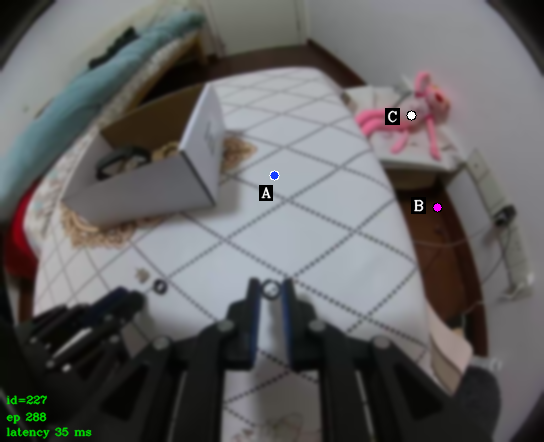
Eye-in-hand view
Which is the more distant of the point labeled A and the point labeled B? The point labeled B.
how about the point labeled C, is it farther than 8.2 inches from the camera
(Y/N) Y.
